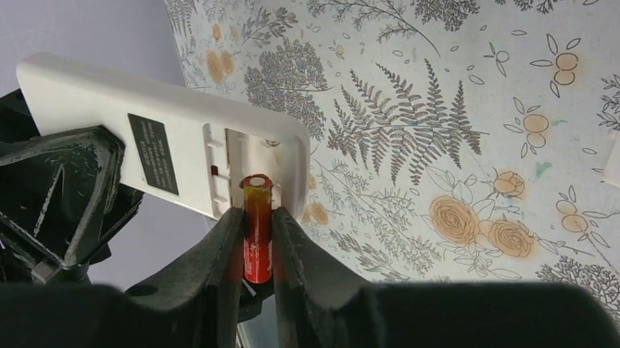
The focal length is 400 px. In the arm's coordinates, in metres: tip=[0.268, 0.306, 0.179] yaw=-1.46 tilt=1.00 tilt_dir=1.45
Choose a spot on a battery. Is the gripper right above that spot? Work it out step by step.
Battery: pixel (256, 246)
Going straight down, the gripper lands at: (517, 90)
Error right in the image ≈ 0.008 m (as if seen from straight overhead; perspective puts the point's pixel left of the landing spot)
Error up in the image ≈ -0.006 m
Image right, in the arm's axes = (cos(yaw), sin(yaw)) = (cos(-1.46), sin(-1.46)) = (0.111, -0.994)
Image up, in the arm's axes = (-sin(yaw), cos(yaw)) = (0.994, 0.111)
Move = error right × image right + error up × image up = 0.008 × (0.111, -0.994) + (-0.006) × (0.994, 0.111) = (-0.005, -0.009) m
New position = tip + move = (0.268, 0.306) + (-0.005, -0.009) = (0.263, 0.297) m
Length of the move = √((-0.005)² + (-0.009)²) = 0.010 m
Lined up (within 0.02 m)? 0.010 < 0.02, so yes
